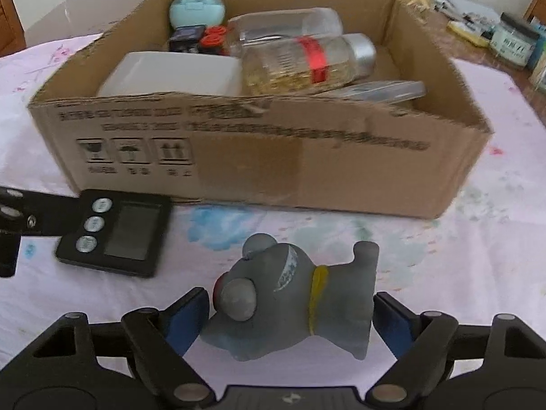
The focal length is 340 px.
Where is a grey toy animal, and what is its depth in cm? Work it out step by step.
Location: (294, 295)
Endpoints: (212, 294), (372, 306)
Span in the image = sqrt((372 - 212)^2 + (306 - 294)^2) = 160 px
Real span: about 5.7 cm
Depth = focal length * real span / span in the image = 340 * 5.7 / 160 = 12.1 cm
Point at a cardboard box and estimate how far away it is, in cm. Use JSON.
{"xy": [257, 160], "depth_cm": 16.6}
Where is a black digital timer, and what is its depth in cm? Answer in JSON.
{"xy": [116, 231], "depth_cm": 17.3}
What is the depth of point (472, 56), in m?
0.40
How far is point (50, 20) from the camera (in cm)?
40.8
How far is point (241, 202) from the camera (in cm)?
19.4
